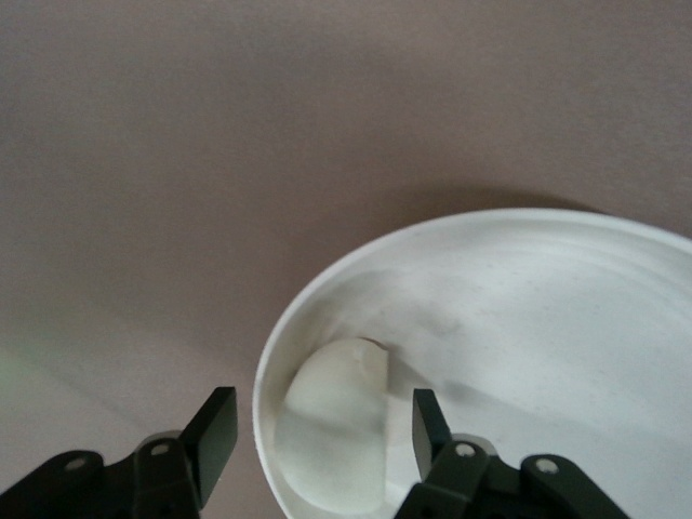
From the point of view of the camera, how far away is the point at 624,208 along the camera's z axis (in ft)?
0.434

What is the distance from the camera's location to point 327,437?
0.145 meters

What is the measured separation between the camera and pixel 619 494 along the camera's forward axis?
0.540 ft

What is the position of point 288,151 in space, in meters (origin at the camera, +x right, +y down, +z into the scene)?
(-0.023, -0.042, 0.157)

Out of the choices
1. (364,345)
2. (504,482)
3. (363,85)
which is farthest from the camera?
(364,345)

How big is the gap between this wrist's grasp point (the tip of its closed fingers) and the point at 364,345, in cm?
3.4

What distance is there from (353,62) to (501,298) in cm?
9.7

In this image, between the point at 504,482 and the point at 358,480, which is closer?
the point at 504,482

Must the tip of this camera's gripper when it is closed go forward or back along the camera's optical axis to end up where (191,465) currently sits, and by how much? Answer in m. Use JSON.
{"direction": "back", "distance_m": 0.047}

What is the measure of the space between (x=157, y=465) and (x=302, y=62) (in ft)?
0.431

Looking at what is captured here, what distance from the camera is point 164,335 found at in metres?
0.208

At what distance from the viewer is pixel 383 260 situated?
0.152 meters

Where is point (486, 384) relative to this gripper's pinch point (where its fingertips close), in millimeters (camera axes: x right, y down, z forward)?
(64, -15, 1)

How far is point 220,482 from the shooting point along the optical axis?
0.235m

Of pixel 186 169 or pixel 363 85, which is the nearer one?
pixel 363 85

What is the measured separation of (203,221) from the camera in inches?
7.02

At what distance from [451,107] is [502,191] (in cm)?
3.3

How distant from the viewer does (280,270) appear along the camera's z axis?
17.6 cm

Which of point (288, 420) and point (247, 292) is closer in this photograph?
point (288, 420)

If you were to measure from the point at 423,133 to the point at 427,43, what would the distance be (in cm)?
2.7

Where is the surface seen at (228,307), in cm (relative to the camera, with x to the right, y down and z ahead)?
(-5.5, 2.0, 19.0)

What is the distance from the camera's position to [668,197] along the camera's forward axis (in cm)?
12.8

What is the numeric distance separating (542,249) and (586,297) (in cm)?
2.4

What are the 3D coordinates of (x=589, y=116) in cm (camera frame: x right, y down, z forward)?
(7.3, -4.5, 12.6)

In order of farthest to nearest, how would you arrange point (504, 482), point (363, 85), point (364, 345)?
point (364, 345), point (363, 85), point (504, 482)

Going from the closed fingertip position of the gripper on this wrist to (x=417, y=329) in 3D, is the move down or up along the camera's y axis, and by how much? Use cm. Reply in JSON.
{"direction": "up", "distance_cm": 3.7}

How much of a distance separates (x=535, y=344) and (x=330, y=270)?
8.0 centimetres
